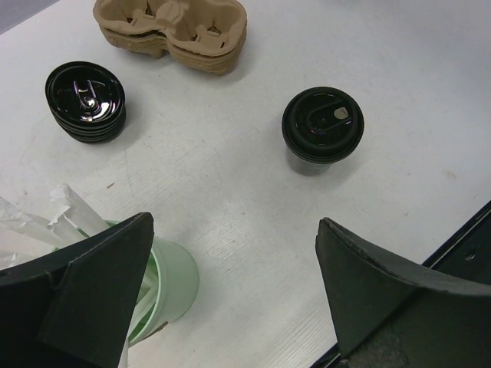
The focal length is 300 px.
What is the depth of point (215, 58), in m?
0.41
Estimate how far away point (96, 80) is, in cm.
39.3
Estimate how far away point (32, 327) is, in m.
0.07
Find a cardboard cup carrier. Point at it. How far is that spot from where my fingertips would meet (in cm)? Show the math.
Where the fingertips would meet: pixel (233, 222), depth ≈ 14.9 cm
Cardboard cup carrier: pixel (173, 31), depth ≈ 41.6 cm
Ahead = object depth - fingertip depth = 41.6 - 14.9 = 26.7 cm
Right of the fingertips ≈ -9.3 cm
Down from the fingertips ≈ -23.3 cm
Total distance = √(ahead² + right² + down²) = √(26.7² + (-9.3)² + (-23.3)²) = 36.6 cm
